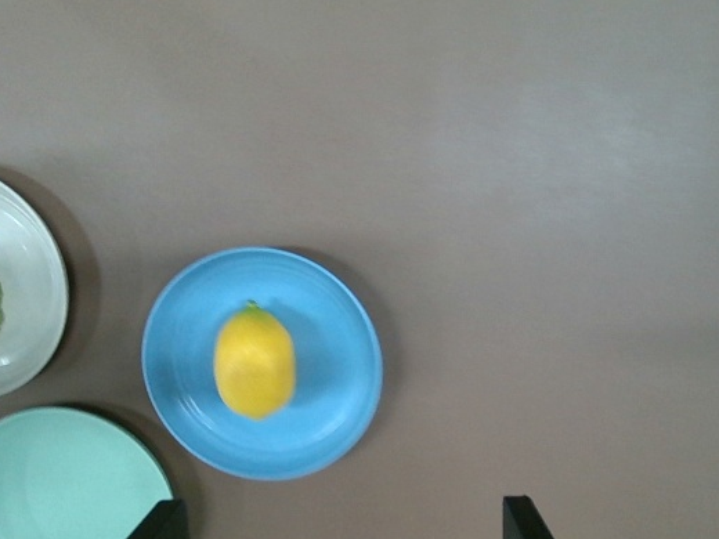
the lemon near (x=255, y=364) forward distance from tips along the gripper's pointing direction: 9.1 inches
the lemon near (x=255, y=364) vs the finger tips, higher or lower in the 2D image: higher
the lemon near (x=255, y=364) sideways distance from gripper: left by 3.2 inches
